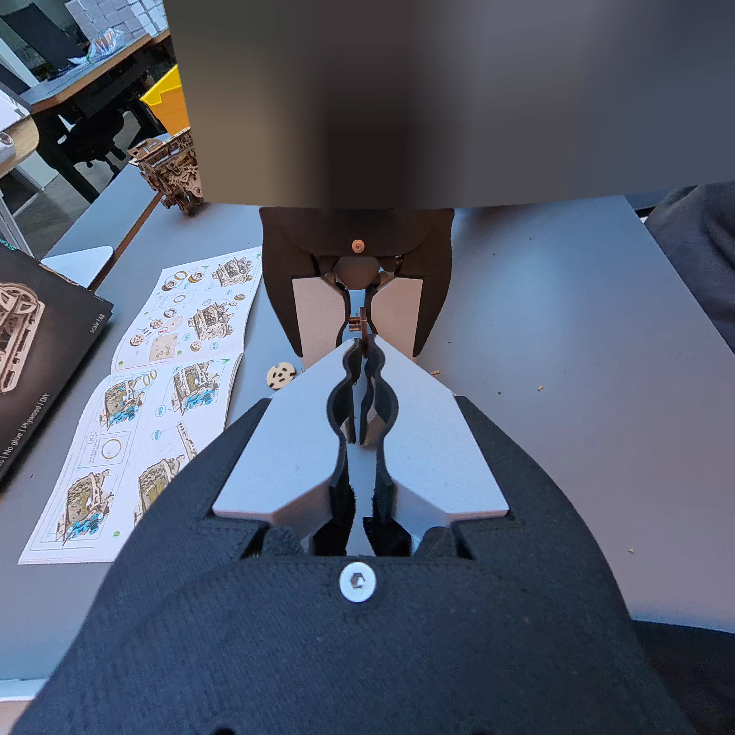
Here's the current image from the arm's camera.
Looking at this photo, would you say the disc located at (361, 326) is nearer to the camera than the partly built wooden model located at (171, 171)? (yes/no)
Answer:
yes
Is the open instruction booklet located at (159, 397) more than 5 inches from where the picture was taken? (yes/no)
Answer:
yes
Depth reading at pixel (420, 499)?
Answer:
approx. 2.6 inches
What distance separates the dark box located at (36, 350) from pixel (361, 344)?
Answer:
approx. 12.8 inches
